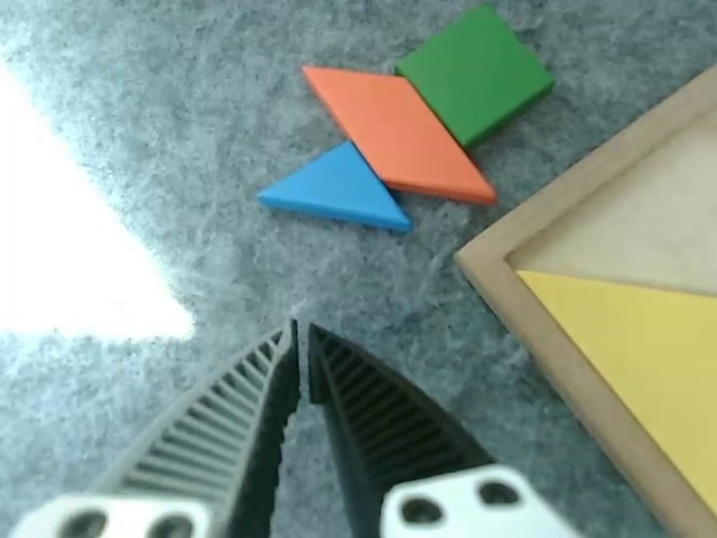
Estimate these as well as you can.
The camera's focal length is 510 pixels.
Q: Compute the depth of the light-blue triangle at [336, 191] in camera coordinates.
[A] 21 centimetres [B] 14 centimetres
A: [B] 14 centimetres
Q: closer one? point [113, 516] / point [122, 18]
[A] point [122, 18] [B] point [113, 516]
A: [B] point [113, 516]
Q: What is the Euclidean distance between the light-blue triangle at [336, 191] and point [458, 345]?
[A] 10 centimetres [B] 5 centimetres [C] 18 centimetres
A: [B] 5 centimetres
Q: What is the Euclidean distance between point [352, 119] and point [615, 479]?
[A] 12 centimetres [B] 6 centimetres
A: [A] 12 centimetres
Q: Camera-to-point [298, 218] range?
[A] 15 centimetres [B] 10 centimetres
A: [A] 15 centimetres
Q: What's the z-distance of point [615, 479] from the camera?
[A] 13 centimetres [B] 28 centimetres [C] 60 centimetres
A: [A] 13 centimetres
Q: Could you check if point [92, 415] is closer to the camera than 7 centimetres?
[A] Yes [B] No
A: [B] No
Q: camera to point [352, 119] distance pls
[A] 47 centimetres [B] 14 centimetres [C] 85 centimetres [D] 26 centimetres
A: [B] 14 centimetres
